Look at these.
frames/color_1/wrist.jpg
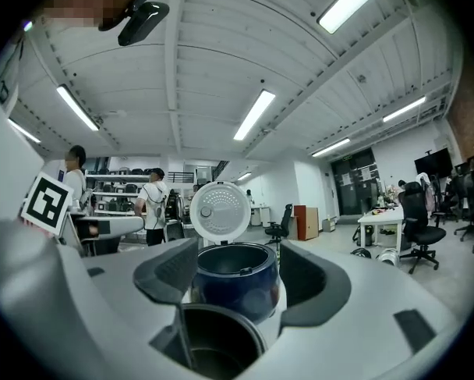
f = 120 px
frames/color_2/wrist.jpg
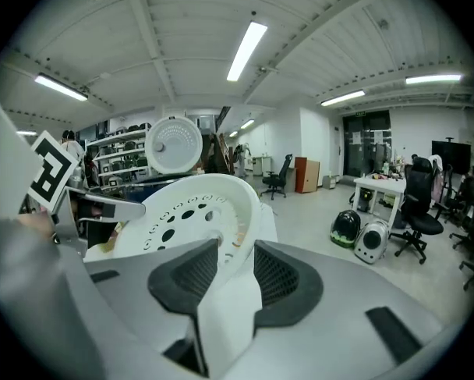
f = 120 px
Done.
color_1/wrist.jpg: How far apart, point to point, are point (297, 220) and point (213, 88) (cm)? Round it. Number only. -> 363
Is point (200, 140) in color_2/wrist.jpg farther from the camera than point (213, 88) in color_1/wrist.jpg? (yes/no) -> no
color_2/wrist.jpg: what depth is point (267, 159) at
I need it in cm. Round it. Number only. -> 405
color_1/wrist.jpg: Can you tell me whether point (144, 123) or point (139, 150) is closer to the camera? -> point (144, 123)
